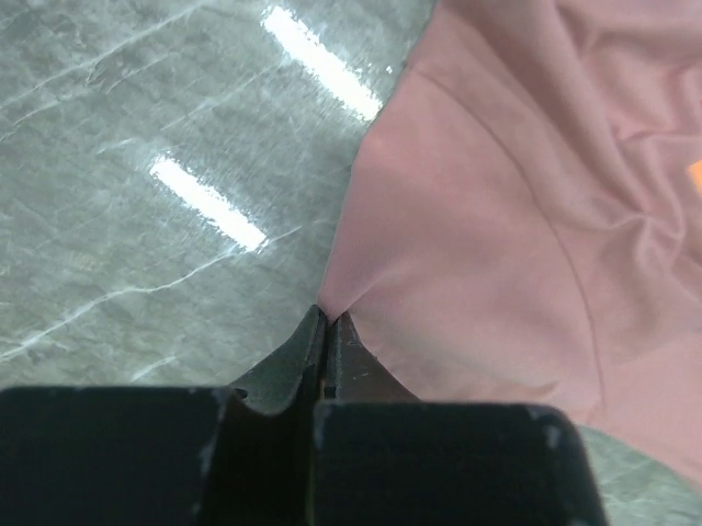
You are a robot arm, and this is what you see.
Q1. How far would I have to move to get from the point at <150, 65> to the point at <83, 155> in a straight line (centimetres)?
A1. Straight line: 5.2 centimetres.

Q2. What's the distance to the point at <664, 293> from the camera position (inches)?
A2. I'd say 9.1 inches.

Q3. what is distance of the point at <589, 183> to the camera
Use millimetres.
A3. Depth: 216 millimetres.

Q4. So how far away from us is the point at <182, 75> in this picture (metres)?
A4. Somewhere near 0.191 metres.

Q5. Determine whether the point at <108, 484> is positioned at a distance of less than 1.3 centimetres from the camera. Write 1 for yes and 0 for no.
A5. 0

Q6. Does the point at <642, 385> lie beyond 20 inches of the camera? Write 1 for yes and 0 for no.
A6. 0

